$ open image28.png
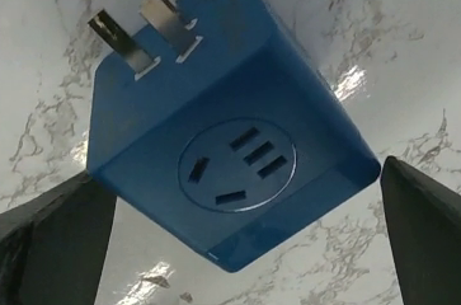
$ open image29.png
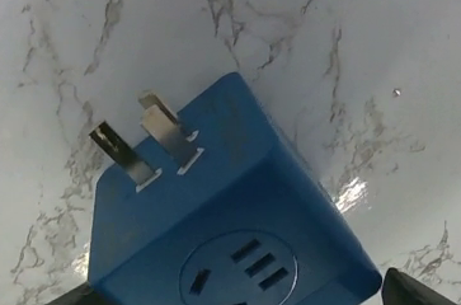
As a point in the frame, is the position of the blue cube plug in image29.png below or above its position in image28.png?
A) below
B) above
A) below
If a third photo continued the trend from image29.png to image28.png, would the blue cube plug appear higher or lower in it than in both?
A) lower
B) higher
B) higher
